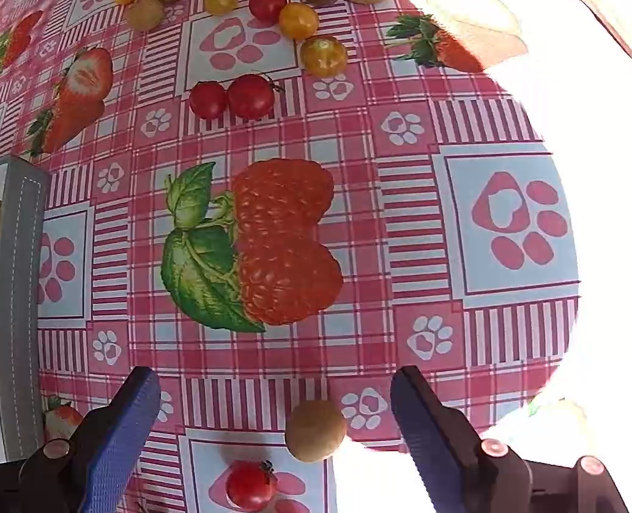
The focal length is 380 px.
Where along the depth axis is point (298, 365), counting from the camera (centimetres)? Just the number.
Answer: 15.5
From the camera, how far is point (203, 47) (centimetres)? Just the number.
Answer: 19.2
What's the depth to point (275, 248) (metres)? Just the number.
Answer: 0.165
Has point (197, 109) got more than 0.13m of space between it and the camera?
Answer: yes
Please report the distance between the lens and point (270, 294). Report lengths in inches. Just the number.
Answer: 6.4
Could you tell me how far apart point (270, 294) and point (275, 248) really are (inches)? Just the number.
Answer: 0.8
